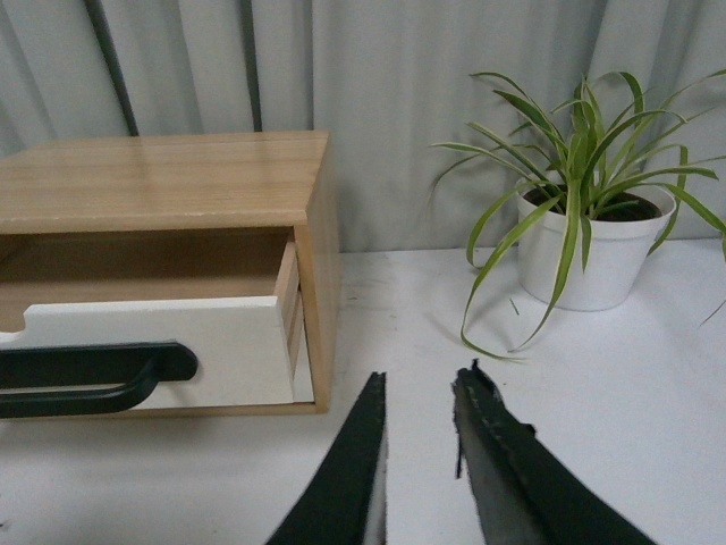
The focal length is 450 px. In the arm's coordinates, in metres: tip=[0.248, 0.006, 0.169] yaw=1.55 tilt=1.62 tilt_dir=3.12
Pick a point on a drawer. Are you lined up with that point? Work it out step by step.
Drawer: at (228, 352)
Spot straight below the gripper: below the image
Error right in the image ≈ -0.091 m
Error up in the image ≈ 0.135 m
Image right, in the arm's axes = (cos(yaw), sin(yaw)) = (cos(1.55), sin(1.55)) = (0.021, 1.000)
Image up, in the arm's axes = (-sin(yaw), cos(yaw)) = (-1.000, 0.021)
Move = error right × image right + error up × image up = -0.091 × (0.021, 1.000) + 0.135 × (-1.000, 0.021) = (-0.137, -0.088) m
New position = tip + move = (0.248, 0.006) + (-0.137, -0.088) = (0.111, -0.082) m
Distance to move = √((-0.137)² + (-0.088)²) = 0.163 m
Lined up (within 0.02 m)? 0.163 ≥ 0.02, so no
